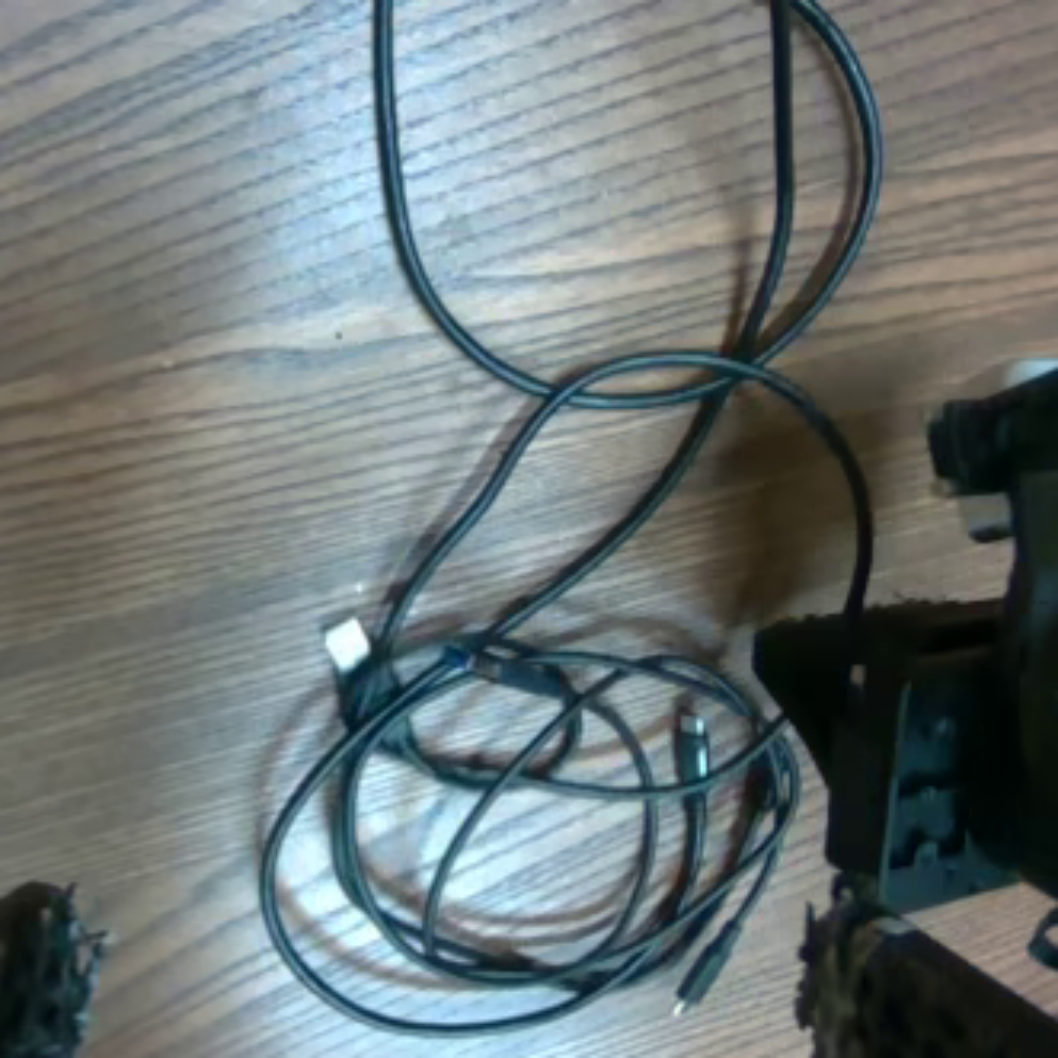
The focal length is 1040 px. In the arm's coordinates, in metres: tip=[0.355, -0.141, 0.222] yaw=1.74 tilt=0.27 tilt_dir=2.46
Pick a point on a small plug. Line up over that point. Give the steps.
Small plug: at (707, 963)
Going straight down, the gripper lands at: (301, 481)
Gap right in the picture ≈ 0.146 m
Gap up in the picture ≈ -0.190 m
Picture right, in the arm's axes = (cos(yaw), sin(yaw)) = (cos(1.74), sin(1.74)) = (-0.168, 0.986)
Picture up, in the arm's axes = (-sin(yaw), cos(yaw)) = (-0.986, -0.168)
Move = gap right × picture right + gap up × picture up = 0.146 × (-0.168, 0.986) + (-0.190) × (-0.986, -0.168) = (0.163, 0.176) m
Goal = tip + move = (0.355, -0.141) + (0.163, 0.176) = (0.518, 0.035) m
Distance to move = √(0.163² + 0.176²) = 0.240 m
Already lined up (within 0.02 m)? 0.240 ≥ 0.02, so no
